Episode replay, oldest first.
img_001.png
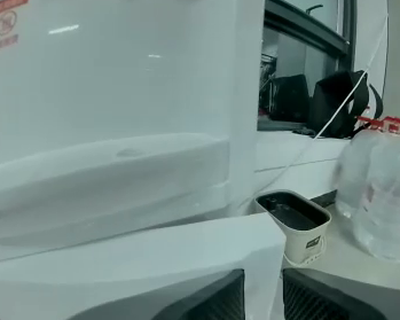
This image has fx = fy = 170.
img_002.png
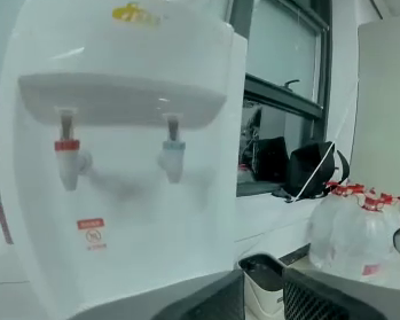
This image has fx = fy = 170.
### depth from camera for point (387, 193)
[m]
The depth is 0.684 m.

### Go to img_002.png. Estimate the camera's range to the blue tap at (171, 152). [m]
Roughly 0.195 m from the viewpoint.

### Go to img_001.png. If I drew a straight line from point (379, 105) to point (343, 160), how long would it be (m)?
They're about 0.385 m apart.

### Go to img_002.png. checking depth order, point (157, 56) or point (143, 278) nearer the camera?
I'd say point (157, 56).

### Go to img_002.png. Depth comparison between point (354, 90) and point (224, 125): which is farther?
Probably point (354, 90).

